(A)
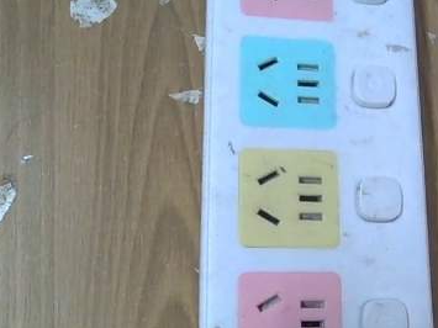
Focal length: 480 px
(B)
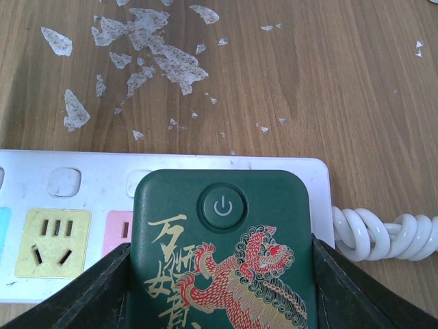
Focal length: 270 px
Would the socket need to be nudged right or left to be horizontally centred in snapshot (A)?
left
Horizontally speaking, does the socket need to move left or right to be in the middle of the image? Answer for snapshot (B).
right
